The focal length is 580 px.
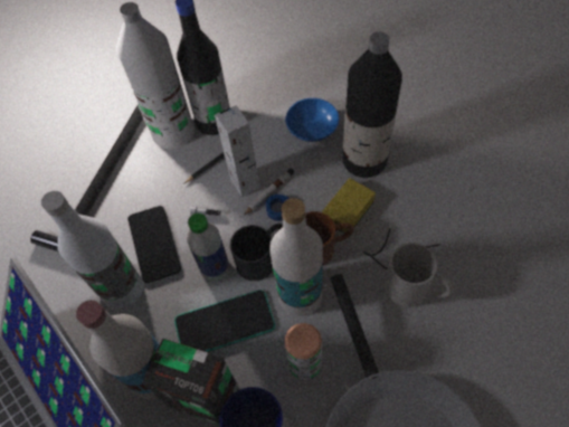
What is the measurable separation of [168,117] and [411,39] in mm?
572

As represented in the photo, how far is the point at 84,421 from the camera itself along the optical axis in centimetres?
82.1

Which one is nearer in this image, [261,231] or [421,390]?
[421,390]

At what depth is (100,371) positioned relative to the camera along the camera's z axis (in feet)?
3.13

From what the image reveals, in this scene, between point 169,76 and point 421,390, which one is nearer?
point 421,390

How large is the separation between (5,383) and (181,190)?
17.38 inches

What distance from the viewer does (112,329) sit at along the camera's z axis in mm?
722

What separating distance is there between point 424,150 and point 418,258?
10.64 inches

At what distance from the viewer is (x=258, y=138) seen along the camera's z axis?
3.843 feet

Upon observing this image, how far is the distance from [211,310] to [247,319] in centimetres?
6.4

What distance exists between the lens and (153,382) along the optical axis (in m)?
0.78

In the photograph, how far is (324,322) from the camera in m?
0.97

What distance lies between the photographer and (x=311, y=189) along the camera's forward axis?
1.11m

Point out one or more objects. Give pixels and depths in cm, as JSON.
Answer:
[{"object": "phone", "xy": [226, 322], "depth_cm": 97.6}, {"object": "mug", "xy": [253, 248], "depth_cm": 104.6}, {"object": "box", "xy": [238, 149], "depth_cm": 98.2}, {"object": "bottle", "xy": [200, 69], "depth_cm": 101.9}]

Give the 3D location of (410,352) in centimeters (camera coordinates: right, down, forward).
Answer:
(20.7, 22.8, 94.2)

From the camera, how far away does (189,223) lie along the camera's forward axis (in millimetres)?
891

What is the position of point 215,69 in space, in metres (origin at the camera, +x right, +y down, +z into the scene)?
(-0.122, -0.254, 1.039)

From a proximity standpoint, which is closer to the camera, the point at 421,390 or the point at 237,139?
the point at 421,390
